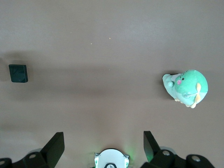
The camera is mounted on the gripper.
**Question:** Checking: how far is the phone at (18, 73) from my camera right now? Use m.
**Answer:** 0.623 m.

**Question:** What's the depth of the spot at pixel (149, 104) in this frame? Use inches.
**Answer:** 25.8 in.

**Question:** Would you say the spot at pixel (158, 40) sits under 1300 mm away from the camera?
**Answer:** Yes.

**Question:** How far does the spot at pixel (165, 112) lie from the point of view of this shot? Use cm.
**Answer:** 66.3 cm.

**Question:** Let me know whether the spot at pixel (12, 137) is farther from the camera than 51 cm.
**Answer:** Yes.

